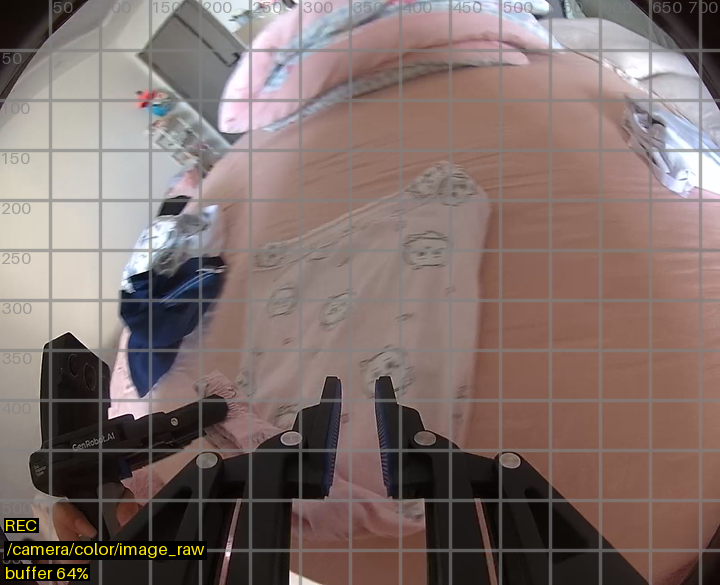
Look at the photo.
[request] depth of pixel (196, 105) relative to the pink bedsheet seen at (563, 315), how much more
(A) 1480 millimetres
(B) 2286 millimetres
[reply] A
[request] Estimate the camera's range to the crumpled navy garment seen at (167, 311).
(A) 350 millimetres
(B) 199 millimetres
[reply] A
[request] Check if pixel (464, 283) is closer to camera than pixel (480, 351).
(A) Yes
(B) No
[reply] B
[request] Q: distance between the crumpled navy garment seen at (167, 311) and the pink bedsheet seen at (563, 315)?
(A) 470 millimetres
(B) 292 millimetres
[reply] A
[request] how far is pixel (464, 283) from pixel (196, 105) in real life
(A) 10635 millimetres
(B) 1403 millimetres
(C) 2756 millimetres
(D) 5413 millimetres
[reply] C
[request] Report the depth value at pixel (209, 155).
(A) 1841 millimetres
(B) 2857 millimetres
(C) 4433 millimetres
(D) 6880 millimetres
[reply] A
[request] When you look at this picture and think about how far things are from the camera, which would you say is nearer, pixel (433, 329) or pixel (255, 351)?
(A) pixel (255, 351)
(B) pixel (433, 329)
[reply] B
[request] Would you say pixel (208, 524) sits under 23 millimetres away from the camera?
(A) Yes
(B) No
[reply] B
